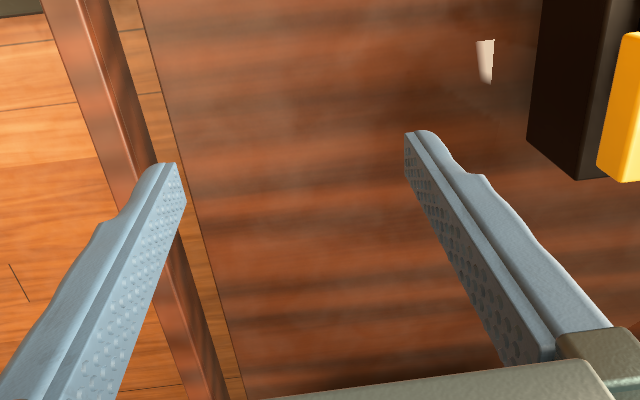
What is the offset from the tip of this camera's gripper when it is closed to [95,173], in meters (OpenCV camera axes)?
(-0.555, -0.055, 0.993)

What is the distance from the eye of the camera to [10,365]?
0.086m

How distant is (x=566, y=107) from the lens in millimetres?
246

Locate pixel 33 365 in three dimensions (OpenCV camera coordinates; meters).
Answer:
(-0.053, 0.030, 0.084)

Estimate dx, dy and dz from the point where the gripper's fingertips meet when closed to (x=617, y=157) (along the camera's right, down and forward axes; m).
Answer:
(0.116, -0.003, -0.003)

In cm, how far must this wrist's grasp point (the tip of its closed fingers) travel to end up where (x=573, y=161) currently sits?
16.5

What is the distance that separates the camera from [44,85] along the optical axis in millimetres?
1048

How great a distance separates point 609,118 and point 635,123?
12mm

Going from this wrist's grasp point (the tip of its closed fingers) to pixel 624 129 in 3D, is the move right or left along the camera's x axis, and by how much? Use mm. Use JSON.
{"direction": "right", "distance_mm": 115}

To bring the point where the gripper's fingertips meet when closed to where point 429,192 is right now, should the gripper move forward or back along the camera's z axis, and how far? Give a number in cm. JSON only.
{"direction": "back", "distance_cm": 3.0}

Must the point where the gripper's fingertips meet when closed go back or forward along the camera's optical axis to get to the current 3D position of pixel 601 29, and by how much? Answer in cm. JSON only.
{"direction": "forward", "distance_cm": 4.3}

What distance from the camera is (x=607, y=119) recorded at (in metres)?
0.167

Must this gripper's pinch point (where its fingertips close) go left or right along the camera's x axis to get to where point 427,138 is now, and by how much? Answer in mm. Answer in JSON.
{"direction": "right", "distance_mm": 46}

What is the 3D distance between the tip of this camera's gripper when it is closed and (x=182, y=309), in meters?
0.225

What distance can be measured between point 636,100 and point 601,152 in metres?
0.026

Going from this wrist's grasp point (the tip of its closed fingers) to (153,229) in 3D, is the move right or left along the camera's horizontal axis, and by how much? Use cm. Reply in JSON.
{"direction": "left", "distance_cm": 3.7}

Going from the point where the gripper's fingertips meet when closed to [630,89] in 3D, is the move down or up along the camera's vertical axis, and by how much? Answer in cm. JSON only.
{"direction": "up", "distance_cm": 2.5}

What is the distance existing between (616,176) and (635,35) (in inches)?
1.89

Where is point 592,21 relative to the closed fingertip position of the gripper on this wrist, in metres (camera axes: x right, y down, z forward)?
(0.138, -0.072, 0.048)

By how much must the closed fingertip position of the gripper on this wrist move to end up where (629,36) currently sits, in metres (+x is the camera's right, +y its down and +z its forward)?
(0.112, -0.042, -0.016)
